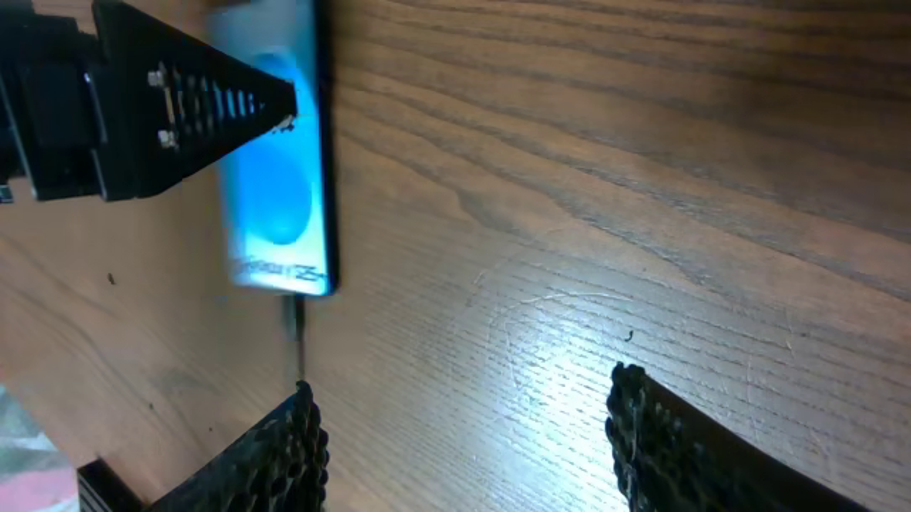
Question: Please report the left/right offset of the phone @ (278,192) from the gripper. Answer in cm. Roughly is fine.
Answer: 10 cm left.

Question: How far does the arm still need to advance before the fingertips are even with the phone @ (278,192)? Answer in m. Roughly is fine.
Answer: About 0.17 m.

